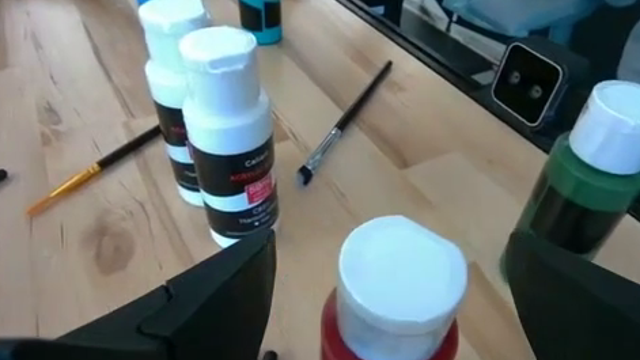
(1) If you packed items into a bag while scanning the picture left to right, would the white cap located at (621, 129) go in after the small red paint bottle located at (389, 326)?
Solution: yes
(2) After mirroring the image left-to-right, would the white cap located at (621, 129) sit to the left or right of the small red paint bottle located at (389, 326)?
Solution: left
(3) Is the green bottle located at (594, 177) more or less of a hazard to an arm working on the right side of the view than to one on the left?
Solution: more
